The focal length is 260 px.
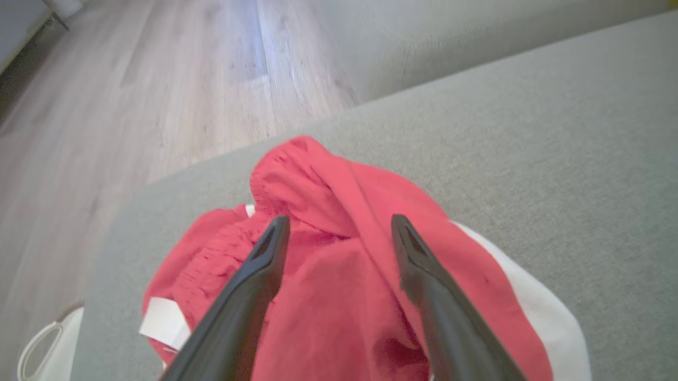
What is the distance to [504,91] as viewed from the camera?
0.270m

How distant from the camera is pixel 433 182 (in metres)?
0.226

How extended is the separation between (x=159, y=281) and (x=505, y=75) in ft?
1.282

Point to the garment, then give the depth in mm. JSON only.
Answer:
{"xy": [339, 296], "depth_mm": 106}

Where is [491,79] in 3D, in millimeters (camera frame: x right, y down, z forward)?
(172, -139, 287)

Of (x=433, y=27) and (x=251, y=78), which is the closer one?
(x=433, y=27)

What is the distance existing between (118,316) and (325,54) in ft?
3.445

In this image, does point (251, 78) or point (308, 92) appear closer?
point (308, 92)

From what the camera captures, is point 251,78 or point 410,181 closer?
point 410,181

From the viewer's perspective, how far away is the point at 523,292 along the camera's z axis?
0.373 ft

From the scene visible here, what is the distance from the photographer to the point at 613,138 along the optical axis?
21.1 centimetres

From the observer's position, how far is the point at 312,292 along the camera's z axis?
10.8cm

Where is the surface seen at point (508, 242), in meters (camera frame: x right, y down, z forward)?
(0.124, 0.030, 0.187)

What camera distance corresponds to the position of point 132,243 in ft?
0.900

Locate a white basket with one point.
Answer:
(42,350)

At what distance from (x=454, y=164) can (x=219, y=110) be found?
96.3 cm

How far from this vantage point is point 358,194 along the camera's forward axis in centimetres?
12.4

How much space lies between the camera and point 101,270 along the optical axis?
0.882ft

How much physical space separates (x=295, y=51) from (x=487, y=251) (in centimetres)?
116.9
